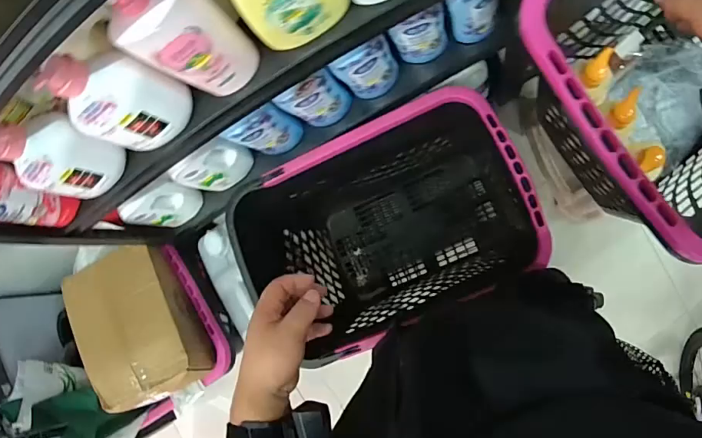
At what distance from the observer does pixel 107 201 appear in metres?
0.670

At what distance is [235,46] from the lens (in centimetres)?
53.2

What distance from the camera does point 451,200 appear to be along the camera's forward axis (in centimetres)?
125.6

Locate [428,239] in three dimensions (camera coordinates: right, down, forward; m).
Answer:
(0.209, 0.056, 1.282)

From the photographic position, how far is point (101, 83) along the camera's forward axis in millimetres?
463

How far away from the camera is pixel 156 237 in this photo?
3.216ft

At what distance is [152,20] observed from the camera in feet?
1.308

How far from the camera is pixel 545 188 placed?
47.20 inches

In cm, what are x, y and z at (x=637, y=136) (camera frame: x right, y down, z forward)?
(53.0, -14.5, 75.6)

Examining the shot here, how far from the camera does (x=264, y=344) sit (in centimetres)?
43.6

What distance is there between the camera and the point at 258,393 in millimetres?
423

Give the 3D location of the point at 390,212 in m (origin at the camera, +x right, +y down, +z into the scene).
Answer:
(0.105, -0.018, 1.270)
